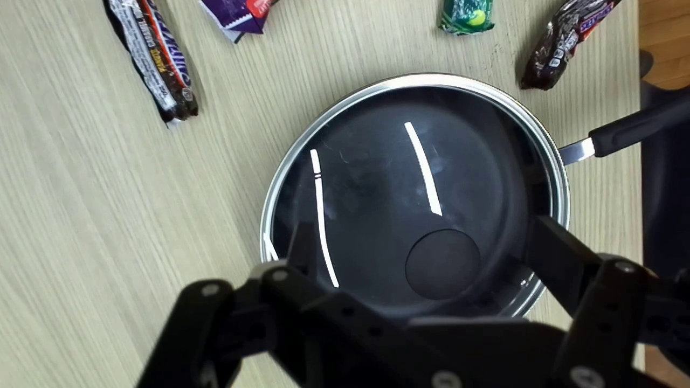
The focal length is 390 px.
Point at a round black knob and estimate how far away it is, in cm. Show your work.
Position in the image: (443, 263)
Opposite edges: (410, 286), (475, 244)
Size in the image = √((475 - 410)² + (286 - 244)²) = 77 px
Physical size ≈ 5.8 cm
Distance from the camera = focal length · physical size / size in the image = 390 · 5.8 / 77 = 29.4 cm
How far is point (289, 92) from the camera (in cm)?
35.8
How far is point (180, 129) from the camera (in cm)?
35.3
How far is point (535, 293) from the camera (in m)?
0.385
